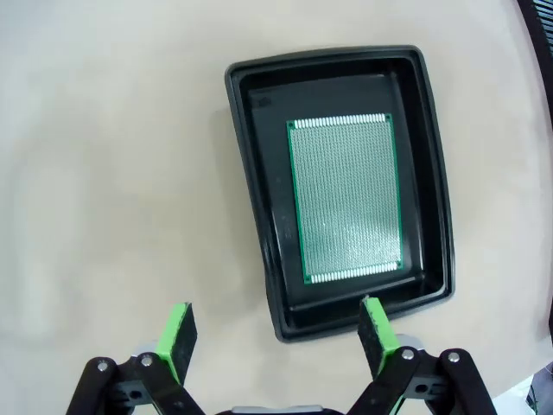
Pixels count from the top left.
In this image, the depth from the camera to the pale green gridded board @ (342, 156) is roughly 21.8 centimetres.
